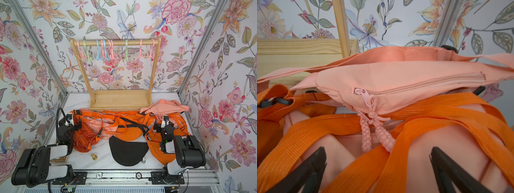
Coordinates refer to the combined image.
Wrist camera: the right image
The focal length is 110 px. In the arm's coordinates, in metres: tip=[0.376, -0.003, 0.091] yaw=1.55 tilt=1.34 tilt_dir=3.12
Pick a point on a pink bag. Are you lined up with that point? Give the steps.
Pink bag: pixel (403, 78)
Spot straight below the gripper: (378, 162)
Gap right in the picture ≈ 0.040 m
Gap up in the picture ≈ 0.113 m
Picture right, in the arm's axes = (cos(yaw), sin(yaw)) = (cos(1.55), sin(1.55)) = (0.021, 1.000)
Picture up, in the arm's axes = (-sin(yaw), cos(yaw)) = (-1.000, 0.021)
Move = gap right × picture right + gap up × picture up = 0.040 × (0.021, 1.000) + 0.113 × (-1.000, 0.021) = (-0.112, 0.042) m
New position = tip + move = (0.376, -0.003) + (-0.112, 0.042) = (0.264, 0.039) m
Distance to move = √((-0.112)² + 0.042²) = 0.120 m
Lined up (within 0.02 m)? 0.120 ≥ 0.02, so no
